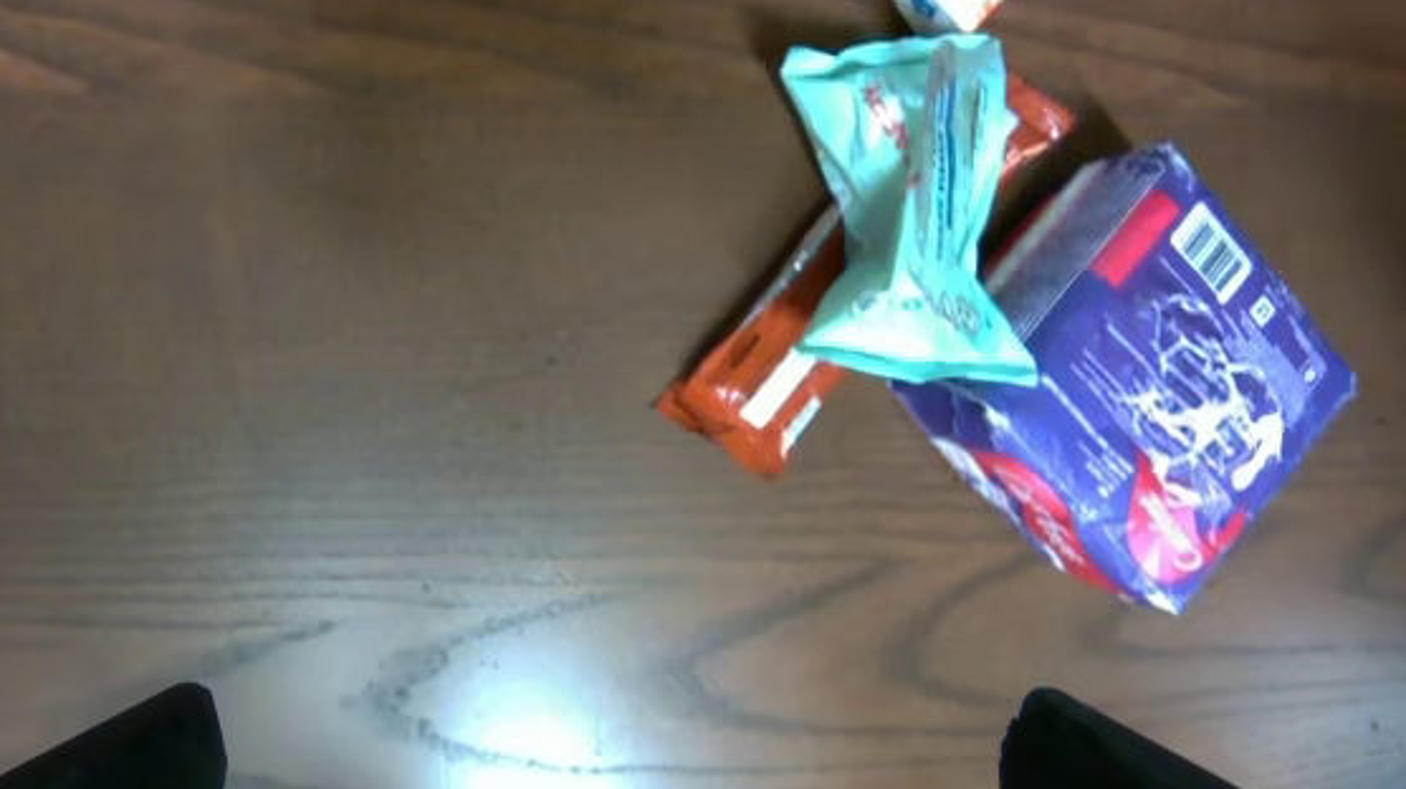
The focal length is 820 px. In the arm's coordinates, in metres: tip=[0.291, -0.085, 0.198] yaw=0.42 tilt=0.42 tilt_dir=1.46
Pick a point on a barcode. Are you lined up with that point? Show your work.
Barcode: pixel (1217, 249)
Going straight down, the gripper lands at: (479, 480)
Offset right in the picture ≈ 0.249 m
Offset up in the picture ≈ 0.084 m
Picture right, in the arm's axes = (cos(yaw), sin(yaw)) = (cos(0.42), sin(0.42)) = (0.913, 0.408)
Picture up, in the arm's axes = (-sin(yaw), cos(yaw)) = (-0.408, 0.913)
Move = offset right × picture right + offset up × picture up = 0.249 × (0.913, 0.408) + 0.084 × (-0.408, 0.913) = (0.193, 0.178) m
Target = tip + move = (0.291, -0.085) + (0.193, 0.178) = (0.484, 0.093) m
Distance to move = √(0.193² + 0.178²) = 0.263 m
Lined up (within 0.02 m)? 0.263 ≥ 0.02, so no
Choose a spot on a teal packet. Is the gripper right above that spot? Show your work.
Teal packet: pixel (921, 203)
Going straight down, the gripper lands at: (479, 480)
Offset right in the picture ≈ 0.131 m
Offset up in the picture ≈ 0.093 m
Picture right, in the arm's axes = (cos(yaw), sin(yaw)) = (cos(0.42), sin(0.42)) = (0.913, 0.408)
Picture up, in the arm's axes = (-sin(yaw), cos(yaw)) = (-0.408, 0.913)
Move = offset right × picture right + offset up × picture up = 0.131 × (0.913, 0.408) + 0.093 × (-0.408, 0.913) = (0.082, 0.138) m
Target = tip + move = (0.291, -0.085) + (0.082, 0.138) = (0.373, 0.053) m
Distance to move = √(0.082² + 0.138²) = 0.161 m
Lined up (within 0.02 m)? 0.161 ≥ 0.02, so no
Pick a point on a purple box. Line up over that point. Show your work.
Purple box: pixel (1149, 403)
Going straight down, the gripper lands at: (479, 480)
Offset right in the picture ≈ 0.223 m
Offset up in the picture ≈ 0.031 m
Picture right, in the arm's axes = (cos(yaw), sin(yaw)) = (cos(0.42), sin(0.42)) = (0.913, 0.408)
Picture up, in the arm's axes = (-sin(yaw), cos(yaw)) = (-0.408, 0.913)
Move = offset right × picture right + offset up × picture up = 0.223 × (0.913, 0.408) + 0.031 × (-0.408, 0.913) = (0.191, 0.119) m
Target = tip + move = (0.291, -0.085) + (0.191, 0.119) = (0.482, 0.034) m
Distance to move = √(0.191² + 0.119²) = 0.225 m
Lined up to begin with (within 0.02 m)? 0.225 ≥ 0.02, so no
